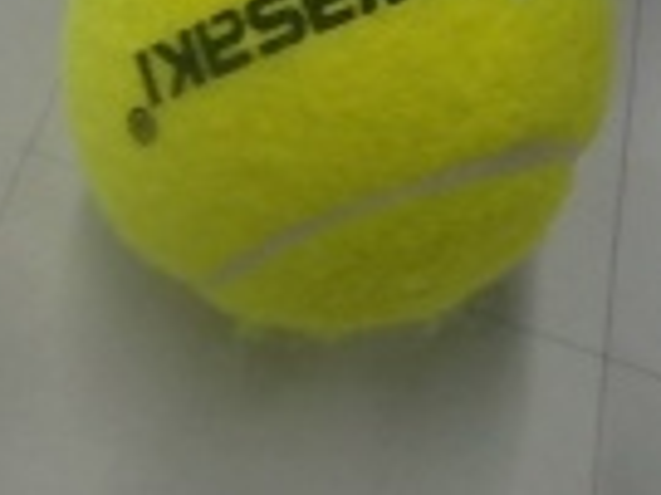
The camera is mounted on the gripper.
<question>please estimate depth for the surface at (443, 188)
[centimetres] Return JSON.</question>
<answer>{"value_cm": 11.1}</answer>
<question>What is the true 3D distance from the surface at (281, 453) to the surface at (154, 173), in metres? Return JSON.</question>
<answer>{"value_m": 0.048}</answer>
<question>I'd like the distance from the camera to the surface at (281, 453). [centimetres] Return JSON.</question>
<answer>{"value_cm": 14.4}</answer>
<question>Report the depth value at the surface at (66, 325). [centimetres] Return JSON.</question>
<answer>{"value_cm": 14.3}</answer>
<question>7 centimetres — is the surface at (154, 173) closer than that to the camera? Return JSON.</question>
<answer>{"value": false}</answer>
